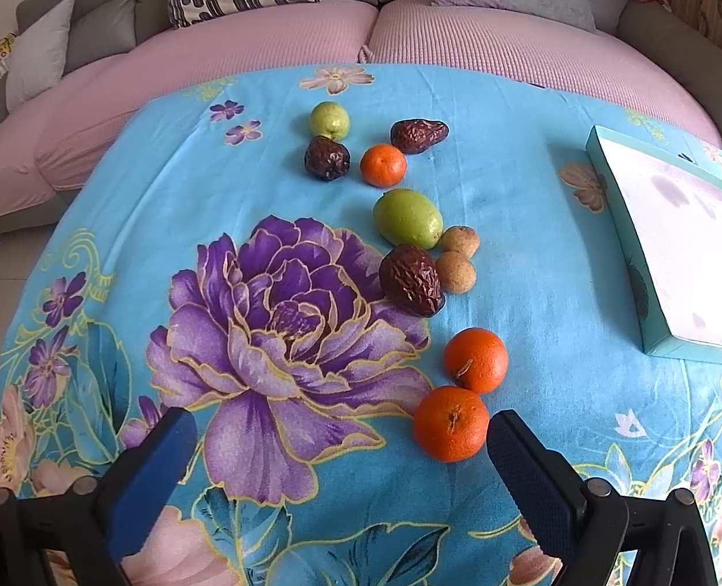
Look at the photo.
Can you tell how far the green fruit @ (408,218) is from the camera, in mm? 225 millimetres
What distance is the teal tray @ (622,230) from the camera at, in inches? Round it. 9 inches
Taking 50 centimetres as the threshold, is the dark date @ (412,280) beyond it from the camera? no
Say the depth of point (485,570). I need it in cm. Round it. 13 centimetres
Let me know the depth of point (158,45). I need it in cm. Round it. 59 centimetres
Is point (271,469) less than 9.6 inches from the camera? yes
